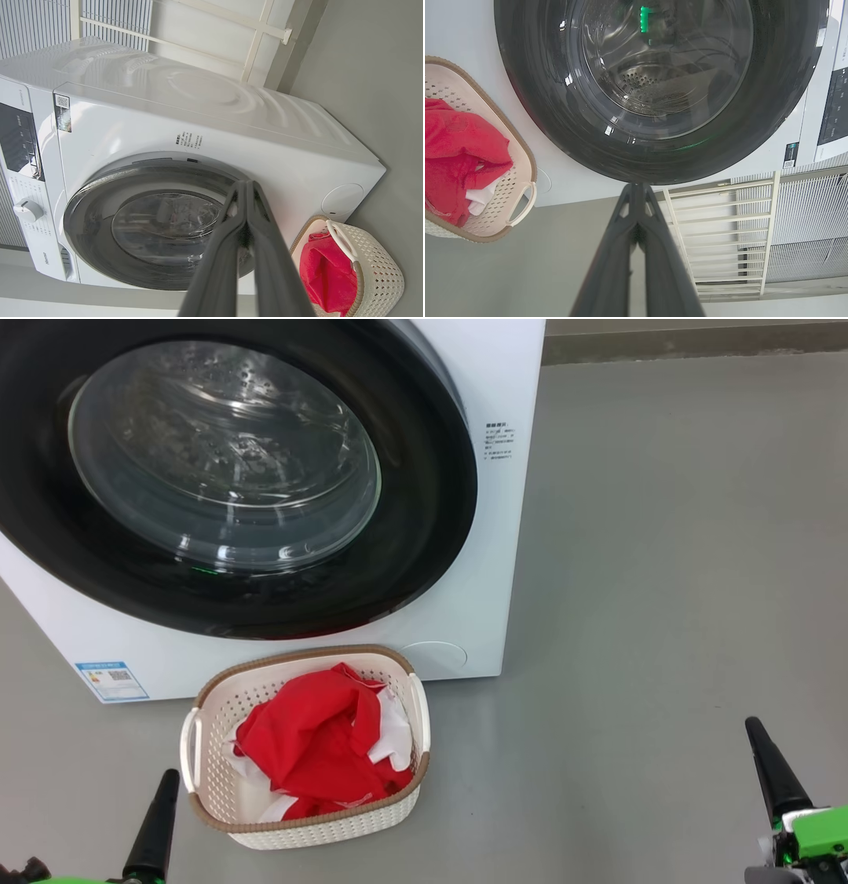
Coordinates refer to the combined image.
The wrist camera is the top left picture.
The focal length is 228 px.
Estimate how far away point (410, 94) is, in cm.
52.9
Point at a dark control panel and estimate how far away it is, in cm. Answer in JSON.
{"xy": [15, 137], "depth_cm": 39.6}
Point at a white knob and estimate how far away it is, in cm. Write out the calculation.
Position in the image: (26, 210)
Endpoints: (20, 200), (36, 219)
Size in pixels = sqrt((36 - 20)^2 + (219 - 200)^2) = 25 px
Physical size ≈ 5.1 cm
Distance from the camera = focal length * physical size / size in pixels = 228 * 5.1 / 25 = 46.5 cm
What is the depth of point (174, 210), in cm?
56.4
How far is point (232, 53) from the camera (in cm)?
125.3
